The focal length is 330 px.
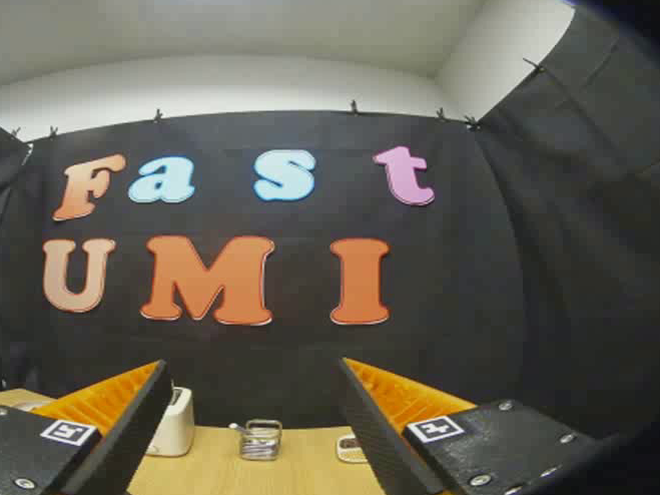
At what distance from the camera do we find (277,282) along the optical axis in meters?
0.886

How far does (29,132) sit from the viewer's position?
1017mm

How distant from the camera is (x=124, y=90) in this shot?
121.1 centimetres

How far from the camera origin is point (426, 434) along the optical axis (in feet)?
0.268

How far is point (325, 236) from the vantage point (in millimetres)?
943

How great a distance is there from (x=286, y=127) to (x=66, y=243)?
86.6 cm

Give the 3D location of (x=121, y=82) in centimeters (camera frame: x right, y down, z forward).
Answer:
(-99.2, -100.0, 122.2)

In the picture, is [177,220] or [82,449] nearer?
[82,449]

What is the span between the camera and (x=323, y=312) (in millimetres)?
886

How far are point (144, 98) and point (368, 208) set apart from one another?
120.7 cm

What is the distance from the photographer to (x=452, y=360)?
91.6 cm

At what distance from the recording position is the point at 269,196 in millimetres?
948

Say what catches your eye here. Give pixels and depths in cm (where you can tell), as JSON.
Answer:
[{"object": "small pale round coaster", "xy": [350, 447], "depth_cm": 64.2}, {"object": "small clear cup", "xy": [260, 440]}]

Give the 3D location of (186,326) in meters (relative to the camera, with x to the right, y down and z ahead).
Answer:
(-0.384, 0.252, 0.813)

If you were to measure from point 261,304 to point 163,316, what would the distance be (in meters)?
0.283

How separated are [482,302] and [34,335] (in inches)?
58.18

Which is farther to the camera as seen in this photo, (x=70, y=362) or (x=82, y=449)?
(x=70, y=362)
